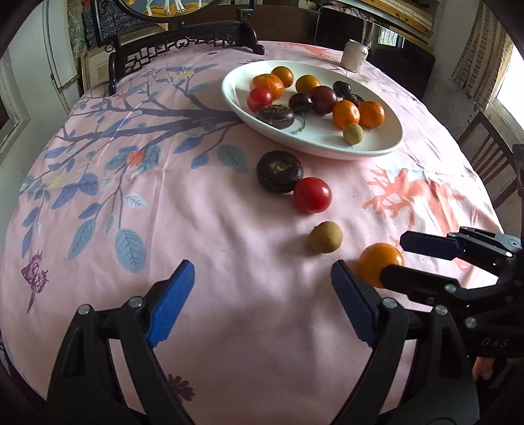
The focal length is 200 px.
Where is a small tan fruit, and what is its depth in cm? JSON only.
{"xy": [324, 238], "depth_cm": 13.5}
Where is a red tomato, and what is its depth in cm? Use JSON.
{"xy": [311, 194], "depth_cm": 15.1}
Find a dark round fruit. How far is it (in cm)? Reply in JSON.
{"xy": [279, 170], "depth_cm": 16.7}
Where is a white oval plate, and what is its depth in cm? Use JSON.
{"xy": [321, 138], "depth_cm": 21.4}
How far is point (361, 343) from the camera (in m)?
0.11
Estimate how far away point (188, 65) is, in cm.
33.2
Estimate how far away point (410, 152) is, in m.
0.24
